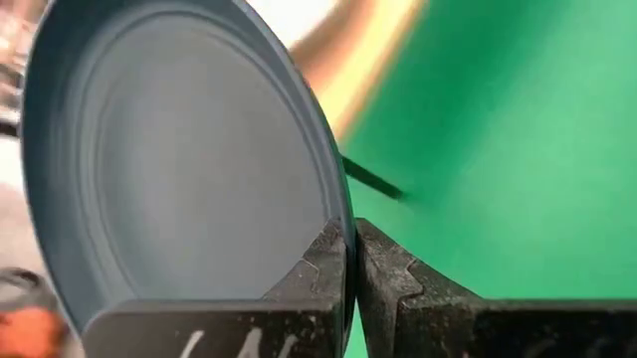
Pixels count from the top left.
point (305, 64) distance from lens: 24.7cm
point (404, 147) to point (441, 165) dist: 4.4cm
point (173, 103)-to-point (131, 217) depth gap: 2.7cm
point (435, 279) depth from viewpoint: 6.5cm
estimated depth of point (404, 147): 34.5cm
point (91, 206) depth from viewpoint: 18.6cm
sensor-to-point (441, 165) distance: 31.9cm
